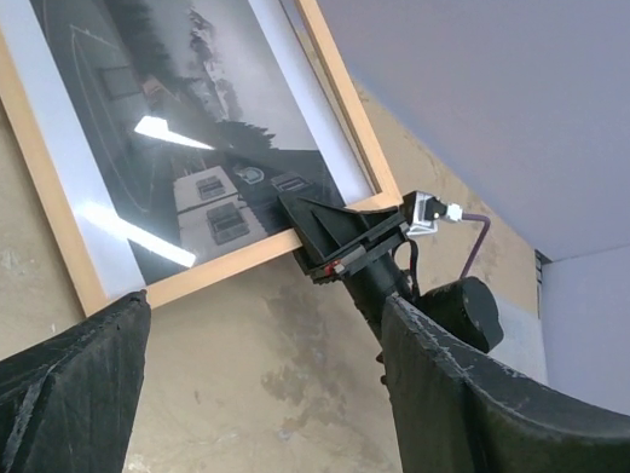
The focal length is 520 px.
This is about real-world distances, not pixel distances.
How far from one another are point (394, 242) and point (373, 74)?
425mm

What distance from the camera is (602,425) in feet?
0.212

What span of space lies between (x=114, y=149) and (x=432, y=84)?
1.794 feet

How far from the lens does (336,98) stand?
21.36 inches

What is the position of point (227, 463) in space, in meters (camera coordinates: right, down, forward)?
(-0.083, 0.215, 0.493)

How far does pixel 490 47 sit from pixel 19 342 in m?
0.716

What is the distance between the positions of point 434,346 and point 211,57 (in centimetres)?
47.0

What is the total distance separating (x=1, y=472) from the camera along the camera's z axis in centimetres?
7.0

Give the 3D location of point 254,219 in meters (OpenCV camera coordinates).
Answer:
(-0.060, -0.017, 0.510)

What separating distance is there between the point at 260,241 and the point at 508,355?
0.512m

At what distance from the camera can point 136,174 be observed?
484 millimetres

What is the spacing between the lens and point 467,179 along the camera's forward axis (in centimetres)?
100.2

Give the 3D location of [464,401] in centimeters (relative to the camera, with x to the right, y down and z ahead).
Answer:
(2.3, 2.5, 8.2)

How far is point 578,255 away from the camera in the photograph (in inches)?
44.44

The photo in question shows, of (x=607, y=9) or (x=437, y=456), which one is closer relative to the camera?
(x=437, y=456)

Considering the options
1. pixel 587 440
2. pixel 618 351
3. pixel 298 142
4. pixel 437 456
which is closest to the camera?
pixel 587 440

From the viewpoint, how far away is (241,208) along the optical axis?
0.508 metres

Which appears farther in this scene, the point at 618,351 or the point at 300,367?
the point at 618,351

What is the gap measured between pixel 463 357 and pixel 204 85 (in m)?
0.462

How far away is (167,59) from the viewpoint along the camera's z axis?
498 mm

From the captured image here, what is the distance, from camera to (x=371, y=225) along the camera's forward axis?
0.521 meters

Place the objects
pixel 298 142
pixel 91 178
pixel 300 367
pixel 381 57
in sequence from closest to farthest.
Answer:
1. pixel 91 178
2. pixel 298 142
3. pixel 300 367
4. pixel 381 57
